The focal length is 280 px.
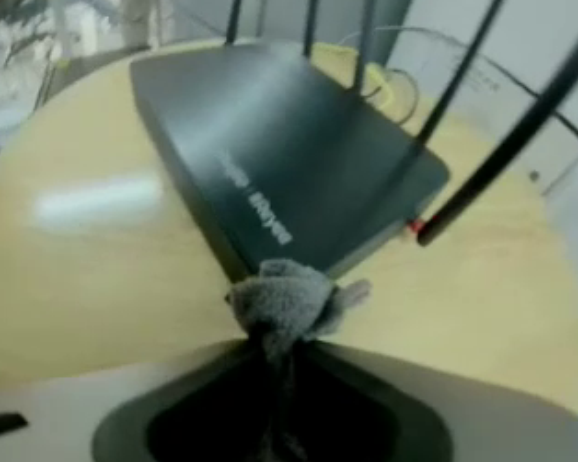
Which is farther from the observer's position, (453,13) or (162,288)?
(453,13)

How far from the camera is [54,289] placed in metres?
0.148

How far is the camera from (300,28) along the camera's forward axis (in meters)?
0.471

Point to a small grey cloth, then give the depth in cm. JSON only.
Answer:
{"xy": [282, 297], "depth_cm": 10.6}

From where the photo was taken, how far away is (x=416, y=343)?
18.2 centimetres

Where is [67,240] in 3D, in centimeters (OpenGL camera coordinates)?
(-16.0, -1.1, -17.1)

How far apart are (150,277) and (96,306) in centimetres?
3.8

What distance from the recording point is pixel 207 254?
192 mm

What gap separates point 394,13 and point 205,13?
0.493m

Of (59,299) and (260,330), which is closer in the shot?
(260,330)

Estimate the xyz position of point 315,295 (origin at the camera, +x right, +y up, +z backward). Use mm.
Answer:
(10, -25, -107)

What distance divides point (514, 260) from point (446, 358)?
0.162m

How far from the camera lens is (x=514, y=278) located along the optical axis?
0.779ft

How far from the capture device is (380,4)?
52.9 cm

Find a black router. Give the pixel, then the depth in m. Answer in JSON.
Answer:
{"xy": [291, 166], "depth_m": 0.192}

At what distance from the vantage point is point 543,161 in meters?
0.303

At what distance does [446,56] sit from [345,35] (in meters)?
0.267

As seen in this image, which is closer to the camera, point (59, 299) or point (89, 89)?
point (59, 299)

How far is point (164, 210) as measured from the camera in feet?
0.678
